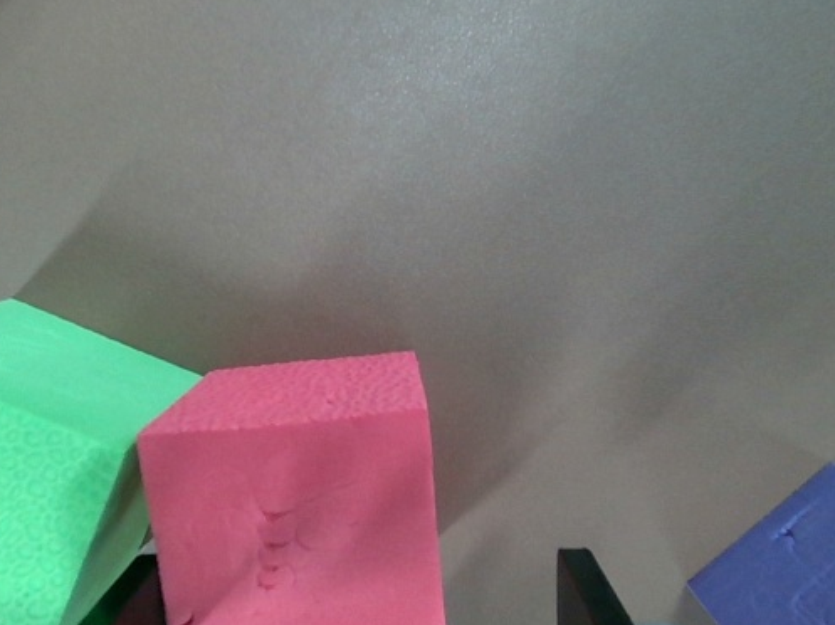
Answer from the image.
1. Hey, in this wrist-cam shot, is the purple block located at (832, 582) down or up from the green block located at (7, 414)?
Down.
2. I'm trying to figure out the layout here. Is the purple block located at (832, 582) on the left or the right of the pinkish-red block located at (291, 486) in the photo?
Right.
3. which way does the green block located at (7, 414) need to move to get to the purple block located at (832, 582)? left or right?
Right.
4. Up or down in the image: which way must the pinkish-red block located at (291, 486) move to reach the purple block located at (832, 582)?
Down.
